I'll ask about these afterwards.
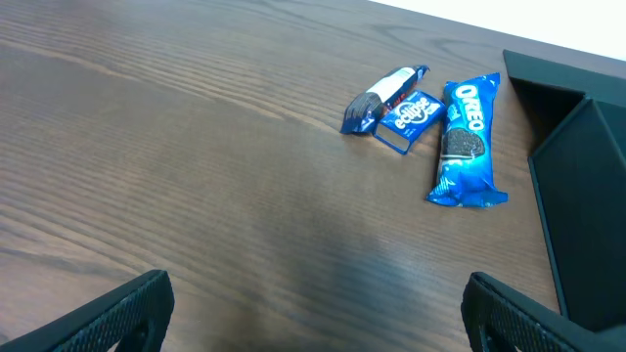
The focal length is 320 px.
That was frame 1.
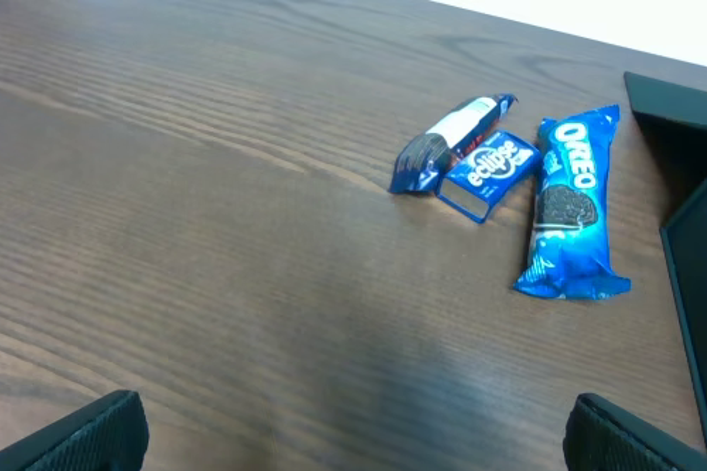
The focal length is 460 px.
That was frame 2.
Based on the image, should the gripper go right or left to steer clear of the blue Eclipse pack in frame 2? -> Left
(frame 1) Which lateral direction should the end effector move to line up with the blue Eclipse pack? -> Right
